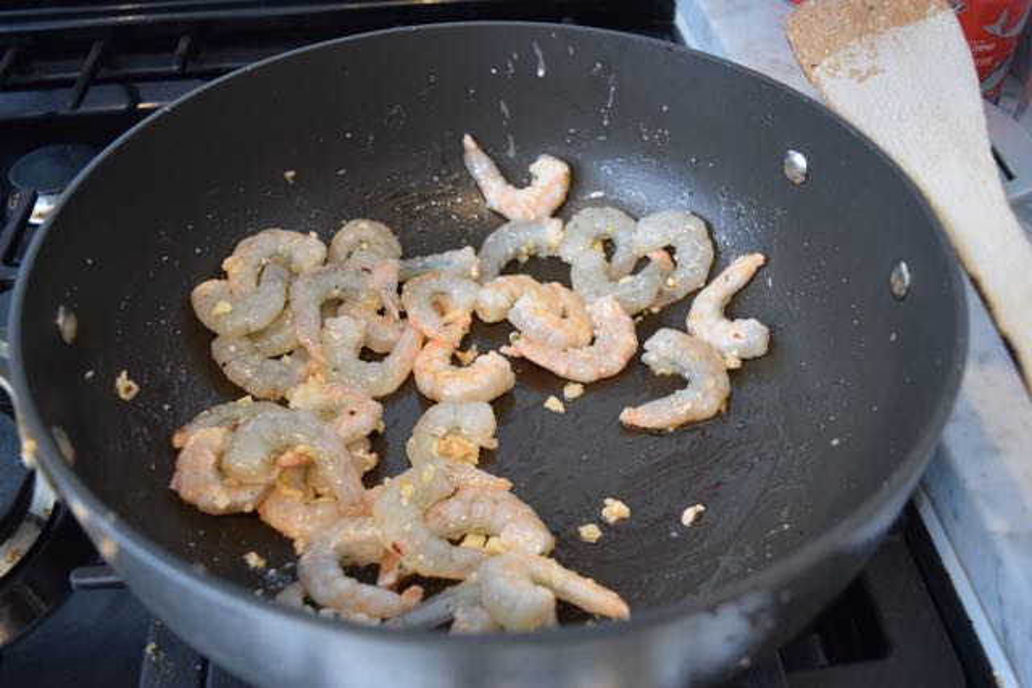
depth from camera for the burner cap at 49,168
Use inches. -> Estimated at 24in.
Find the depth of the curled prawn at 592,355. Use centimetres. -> Maybe 56cm.
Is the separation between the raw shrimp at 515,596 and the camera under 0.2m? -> nope
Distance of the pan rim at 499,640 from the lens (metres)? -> About 0.38m from the camera.
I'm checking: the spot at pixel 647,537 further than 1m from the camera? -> nope
